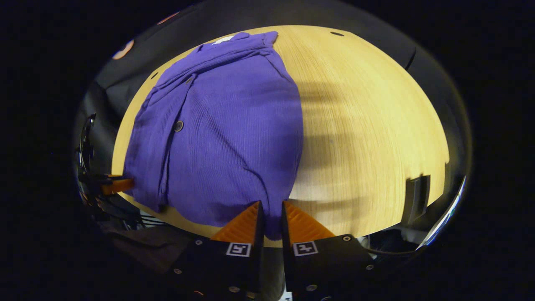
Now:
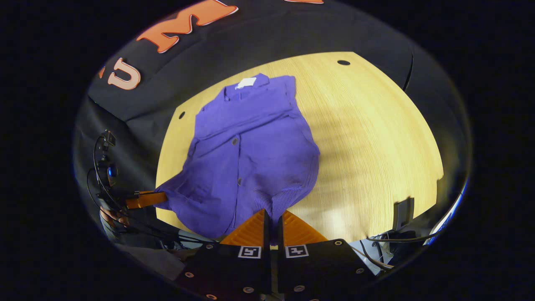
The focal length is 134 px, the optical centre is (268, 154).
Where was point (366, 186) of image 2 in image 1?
[368, 142]
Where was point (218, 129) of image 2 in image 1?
[177, 73]
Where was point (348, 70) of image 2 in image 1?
[342, 39]
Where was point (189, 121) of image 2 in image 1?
[157, 79]
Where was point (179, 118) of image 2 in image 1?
[151, 78]
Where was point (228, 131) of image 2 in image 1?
[186, 73]
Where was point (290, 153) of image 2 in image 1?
[249, 84]
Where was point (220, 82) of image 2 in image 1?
[201, 43]
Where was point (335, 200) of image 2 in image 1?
[317, 157]
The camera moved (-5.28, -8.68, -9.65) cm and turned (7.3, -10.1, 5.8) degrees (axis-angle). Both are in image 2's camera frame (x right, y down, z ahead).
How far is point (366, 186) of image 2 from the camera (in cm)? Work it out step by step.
In image 1: (368, 142)
Lens distortion: too large to triangulate
Depth by eye ≈ 20.3 cm
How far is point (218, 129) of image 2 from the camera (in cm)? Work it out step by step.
In image 1: (177, 73)
Lens distortion: too large to triangulate
Depth by eye ≈ 36.8 cm
